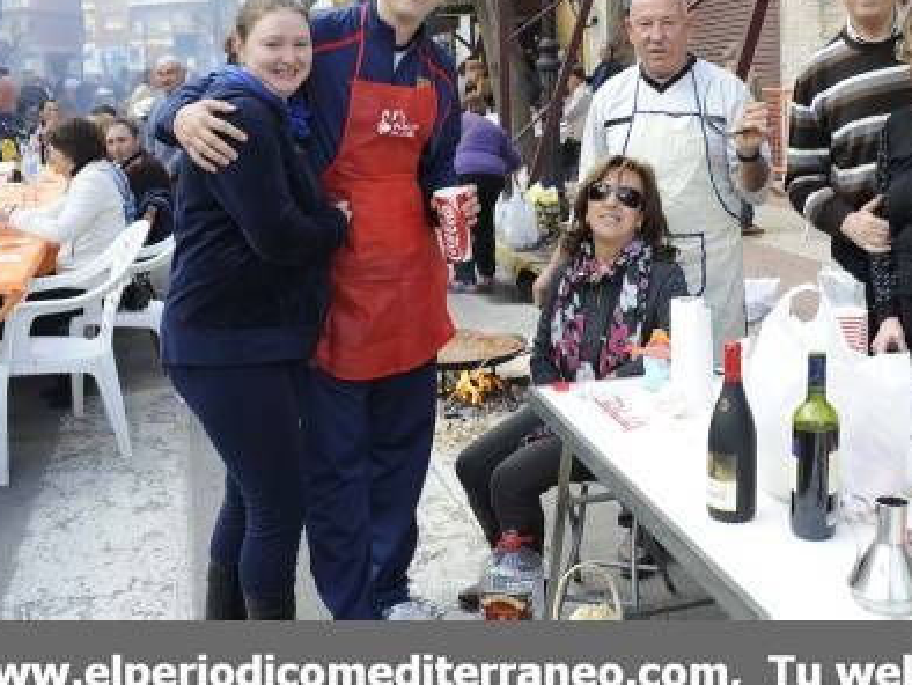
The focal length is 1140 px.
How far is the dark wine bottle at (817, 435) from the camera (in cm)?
204.5
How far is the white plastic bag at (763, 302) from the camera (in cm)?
443.4
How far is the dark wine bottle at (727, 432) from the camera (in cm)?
211.3
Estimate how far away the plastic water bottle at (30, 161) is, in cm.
1000.0
